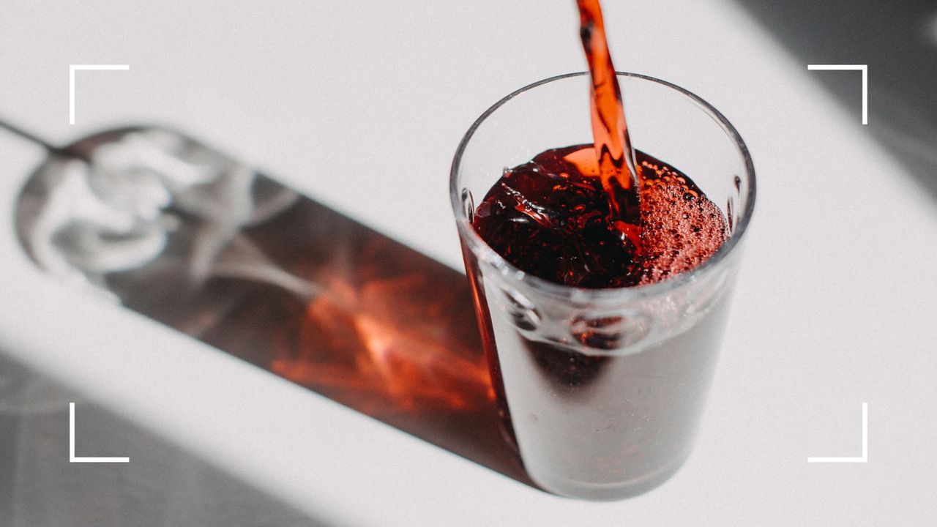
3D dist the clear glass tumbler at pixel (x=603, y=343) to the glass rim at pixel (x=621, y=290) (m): 0.029
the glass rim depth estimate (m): 0.384
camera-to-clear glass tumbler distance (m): 0.409
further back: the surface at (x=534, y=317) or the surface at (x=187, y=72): surface at (x=187, y=72)
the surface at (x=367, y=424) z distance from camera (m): 0.501
